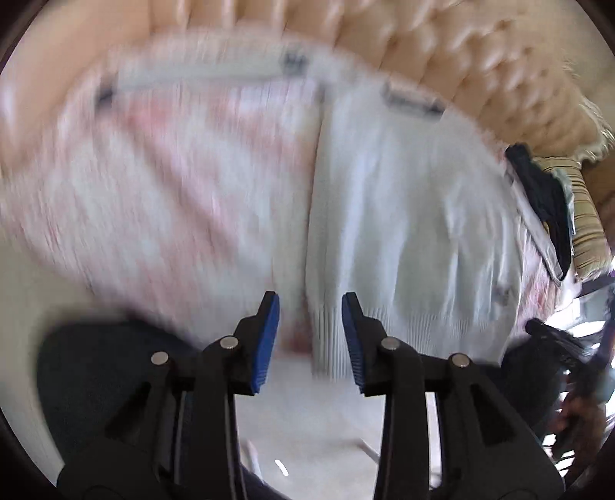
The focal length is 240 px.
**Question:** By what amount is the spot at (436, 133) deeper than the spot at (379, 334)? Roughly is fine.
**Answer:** About 24 centimeters

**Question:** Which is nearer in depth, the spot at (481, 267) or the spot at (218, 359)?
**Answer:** The spot at (218, 359)

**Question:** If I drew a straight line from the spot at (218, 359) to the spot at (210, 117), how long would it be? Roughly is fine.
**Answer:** About 22 centimeters

